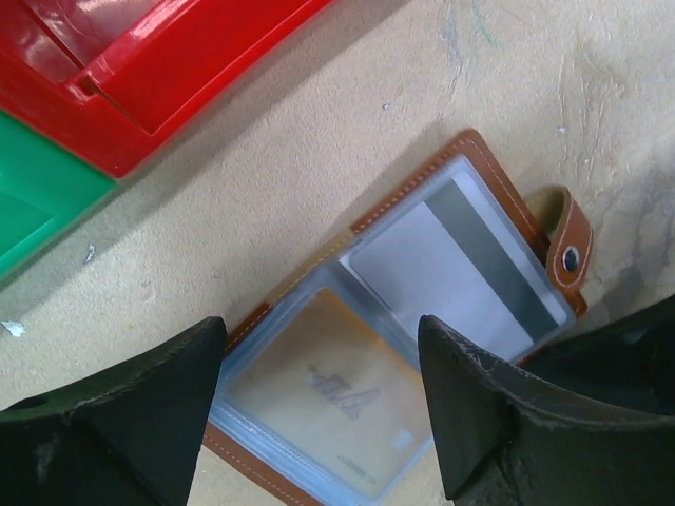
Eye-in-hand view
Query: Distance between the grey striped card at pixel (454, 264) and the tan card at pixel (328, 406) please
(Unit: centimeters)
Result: Approximately 7.6 cm
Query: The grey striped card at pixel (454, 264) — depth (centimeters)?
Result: Approximately 16.2 cm
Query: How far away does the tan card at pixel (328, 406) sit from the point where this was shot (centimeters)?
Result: Approximately 16.6 cm
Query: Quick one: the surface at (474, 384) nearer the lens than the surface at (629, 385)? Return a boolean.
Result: True
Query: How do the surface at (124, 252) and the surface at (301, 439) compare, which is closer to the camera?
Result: The surface at (124, 252)
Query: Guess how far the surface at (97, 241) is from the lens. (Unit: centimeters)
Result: Approximately 13.9 cm
